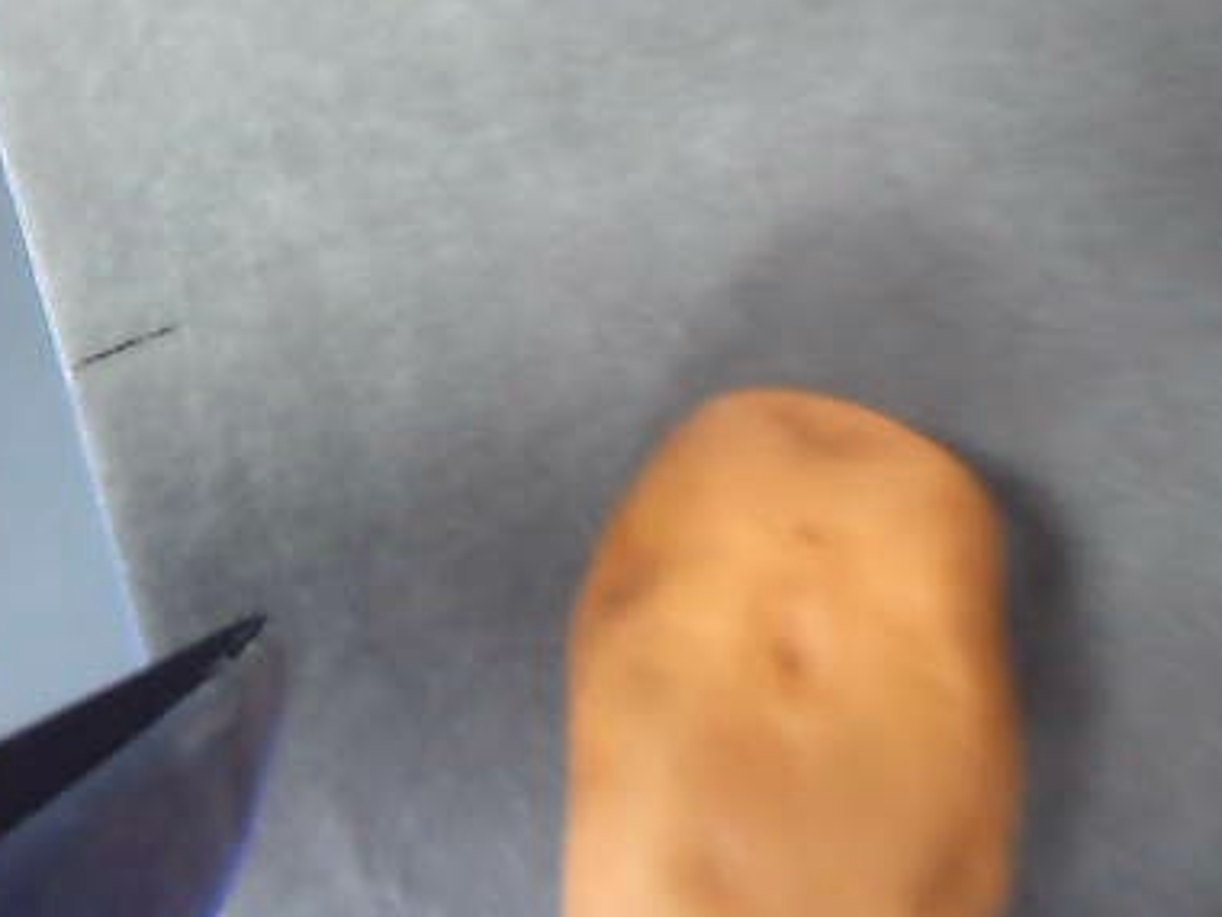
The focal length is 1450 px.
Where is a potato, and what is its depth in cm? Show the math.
Location: (792, 715)
Opposite edges: (567, 740), (1021, 740)
Size in the image = 1021 − 567 = 454 px
Actual size ≈ 5.9 cm
Distance from the camera = focal length × actual size / size in the image = 1450 × 5.9 / 454 = 18.8 cm
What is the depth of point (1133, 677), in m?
0.229
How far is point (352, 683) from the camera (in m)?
0.243
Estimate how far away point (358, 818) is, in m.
0.237
